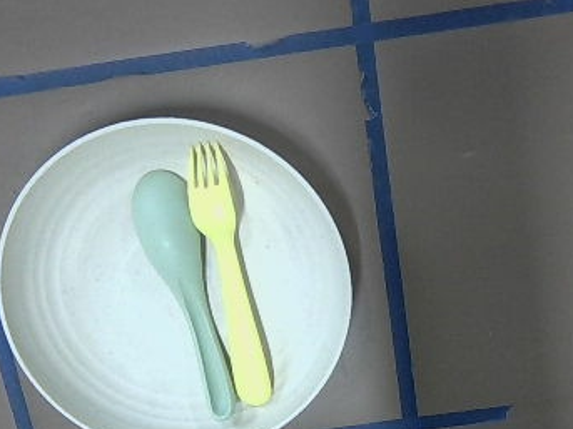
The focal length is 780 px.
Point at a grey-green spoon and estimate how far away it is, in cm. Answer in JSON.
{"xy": [167, 232], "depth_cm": 43.4}
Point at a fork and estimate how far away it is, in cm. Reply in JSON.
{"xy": [212, 204], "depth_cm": 42.6}
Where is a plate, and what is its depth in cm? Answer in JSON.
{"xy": [97, 329], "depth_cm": 46.9}
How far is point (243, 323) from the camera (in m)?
0.452
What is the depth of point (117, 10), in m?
0.418
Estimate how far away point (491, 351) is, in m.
0.475
